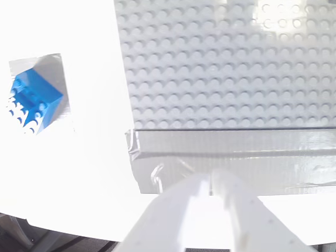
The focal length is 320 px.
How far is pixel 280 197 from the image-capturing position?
19.8 centimetres

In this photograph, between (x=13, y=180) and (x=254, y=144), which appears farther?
(x=13, y=180)

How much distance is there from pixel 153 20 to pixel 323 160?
134mm

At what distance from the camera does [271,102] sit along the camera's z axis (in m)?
0.173

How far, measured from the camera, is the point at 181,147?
199 millimetres

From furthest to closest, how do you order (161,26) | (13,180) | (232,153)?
(13,180), (232,153), (161,26)

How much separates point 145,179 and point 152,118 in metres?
0.047

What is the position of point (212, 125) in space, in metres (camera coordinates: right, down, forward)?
(0.026, 0.000, 0.188)

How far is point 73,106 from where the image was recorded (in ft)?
0.674

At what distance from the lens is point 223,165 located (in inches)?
7.75

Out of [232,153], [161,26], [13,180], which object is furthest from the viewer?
[13,180]

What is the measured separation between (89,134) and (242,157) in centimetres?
10.1

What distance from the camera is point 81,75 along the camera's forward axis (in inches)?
7.66

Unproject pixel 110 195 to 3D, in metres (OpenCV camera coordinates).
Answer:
(-0.042, 0.051, 0.229)

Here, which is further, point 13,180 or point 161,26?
point 13,180

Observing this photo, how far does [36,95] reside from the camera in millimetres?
185

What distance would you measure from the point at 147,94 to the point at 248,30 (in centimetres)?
6.9

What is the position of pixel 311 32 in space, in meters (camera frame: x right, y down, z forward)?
(0.076, -0.050, 0.150)

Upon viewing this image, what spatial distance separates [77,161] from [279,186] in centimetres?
14.2

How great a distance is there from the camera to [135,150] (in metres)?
0.208

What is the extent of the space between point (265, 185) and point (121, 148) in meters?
0.097

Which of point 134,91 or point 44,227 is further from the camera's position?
point 44,227

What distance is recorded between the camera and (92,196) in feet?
0.770
